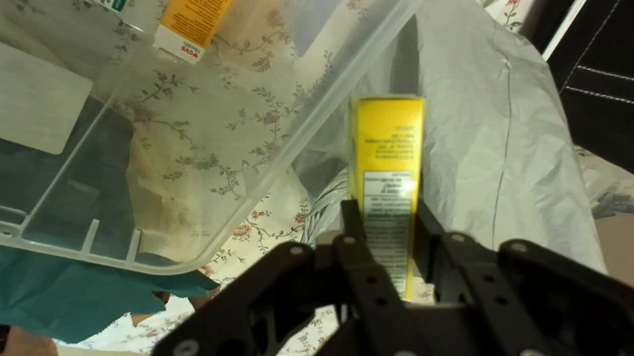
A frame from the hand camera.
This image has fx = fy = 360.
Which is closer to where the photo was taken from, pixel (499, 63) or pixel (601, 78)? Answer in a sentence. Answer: Of pixel (499, 63) and pixel (601, 78), the shallower in depth is pixel (499, 63).
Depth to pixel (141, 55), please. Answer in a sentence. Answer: The distance between the lens and pixel (141, 55) is 41.8 centimeters.
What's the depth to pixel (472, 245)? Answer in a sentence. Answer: The camera depth at pixel (472, 245) is 12.4 centimeters.
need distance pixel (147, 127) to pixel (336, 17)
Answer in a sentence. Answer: The actual distance between pixel (147, 127) and pixel (336, 17) is close to 33.8 centimeters.
